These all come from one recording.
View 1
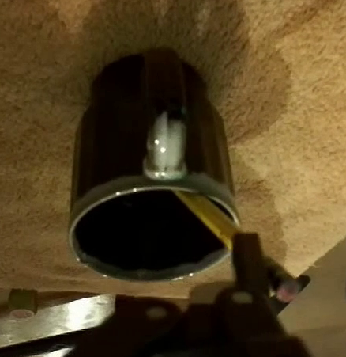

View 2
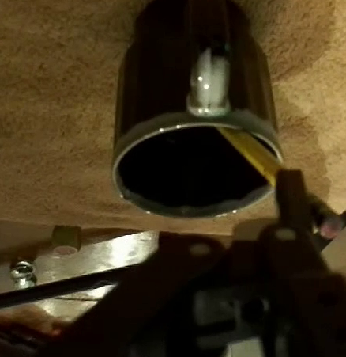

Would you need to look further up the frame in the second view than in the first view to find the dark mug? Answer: yes
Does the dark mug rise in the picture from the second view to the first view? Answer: no
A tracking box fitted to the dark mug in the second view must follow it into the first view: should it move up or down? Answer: down
